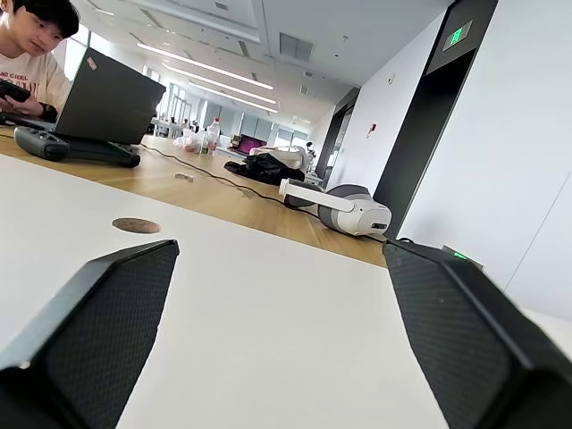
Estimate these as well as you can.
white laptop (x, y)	Not in view
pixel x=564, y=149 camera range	40.2 inches
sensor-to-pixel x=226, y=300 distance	8.5 inches
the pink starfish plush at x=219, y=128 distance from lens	Pink starfish plush not visible
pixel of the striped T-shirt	No striped T-shirt in this image
